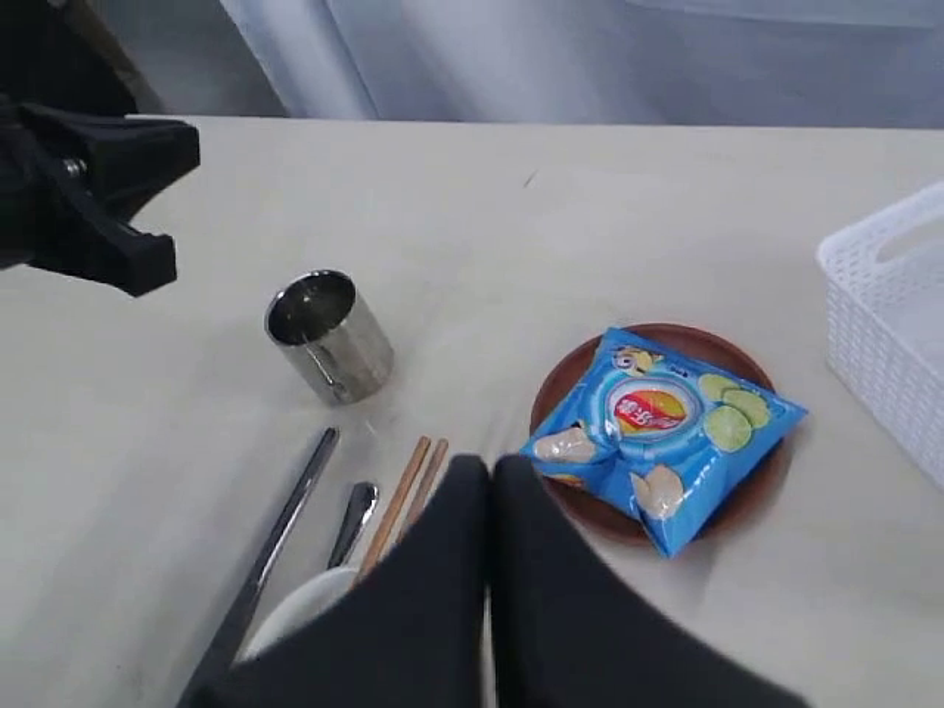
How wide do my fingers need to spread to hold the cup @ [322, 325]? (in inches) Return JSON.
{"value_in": 2.5}

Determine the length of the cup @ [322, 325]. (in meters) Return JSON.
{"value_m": 0.100}

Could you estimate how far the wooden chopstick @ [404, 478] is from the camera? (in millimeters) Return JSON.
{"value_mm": 491}

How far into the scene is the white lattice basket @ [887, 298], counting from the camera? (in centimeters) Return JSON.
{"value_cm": 45.8}

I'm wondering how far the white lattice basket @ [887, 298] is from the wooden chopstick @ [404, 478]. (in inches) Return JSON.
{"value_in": 12.9}

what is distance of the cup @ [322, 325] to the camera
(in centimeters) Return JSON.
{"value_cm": 53.6}

